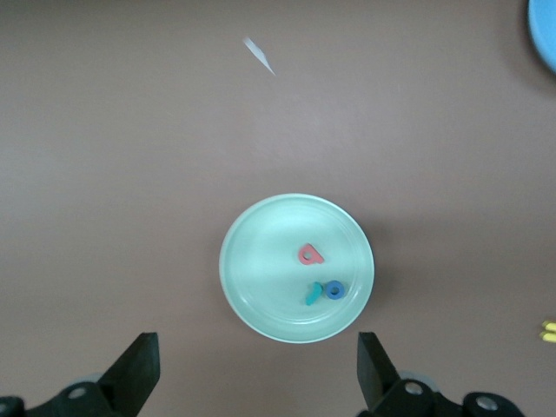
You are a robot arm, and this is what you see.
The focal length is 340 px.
How far forward of the tool tip is the green plate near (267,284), along the tool axis? Answer: roughly 285 millimetres
